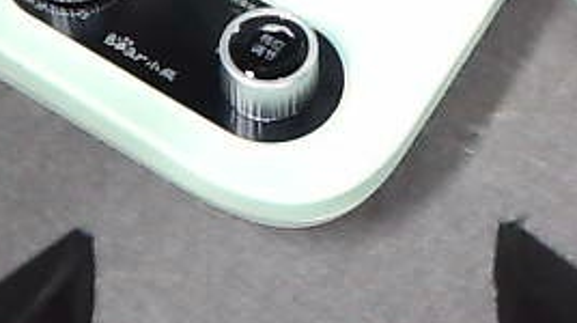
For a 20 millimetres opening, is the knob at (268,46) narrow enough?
No
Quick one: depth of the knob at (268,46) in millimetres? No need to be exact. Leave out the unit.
319
